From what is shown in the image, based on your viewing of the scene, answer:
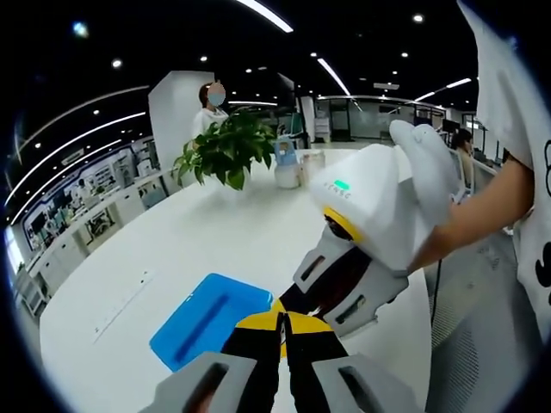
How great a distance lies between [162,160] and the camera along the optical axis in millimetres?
2475

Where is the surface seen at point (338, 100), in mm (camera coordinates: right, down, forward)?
(1613, -3576, 4289)

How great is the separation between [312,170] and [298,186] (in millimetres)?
92

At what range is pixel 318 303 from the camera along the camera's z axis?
0.473 feet

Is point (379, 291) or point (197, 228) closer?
point (379, 291)

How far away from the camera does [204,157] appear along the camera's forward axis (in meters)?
0.526

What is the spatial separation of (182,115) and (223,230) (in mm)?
2583

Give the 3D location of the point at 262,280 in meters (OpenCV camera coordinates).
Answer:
(-0.041, 0.112, 0.324)

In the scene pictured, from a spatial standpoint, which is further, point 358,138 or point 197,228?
point 358,138

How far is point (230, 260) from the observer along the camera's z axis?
38.5cm

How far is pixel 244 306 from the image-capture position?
0.900ft

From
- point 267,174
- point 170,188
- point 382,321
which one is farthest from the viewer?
point 170,188

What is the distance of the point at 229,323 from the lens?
0.806 ft

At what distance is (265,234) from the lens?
456 mm

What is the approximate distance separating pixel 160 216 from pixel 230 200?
34.5cm

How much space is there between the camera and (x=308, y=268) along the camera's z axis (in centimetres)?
15.2

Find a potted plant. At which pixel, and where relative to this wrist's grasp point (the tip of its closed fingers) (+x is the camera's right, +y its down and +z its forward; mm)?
(225, 150), offset (-175, -268, 368)

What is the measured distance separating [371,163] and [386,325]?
0.247 metres
